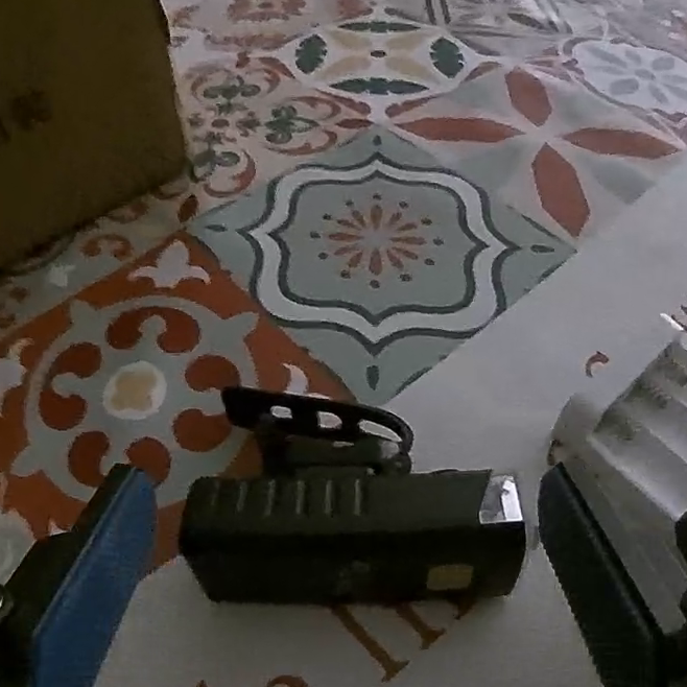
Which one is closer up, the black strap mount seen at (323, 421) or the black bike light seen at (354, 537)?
The black bike light
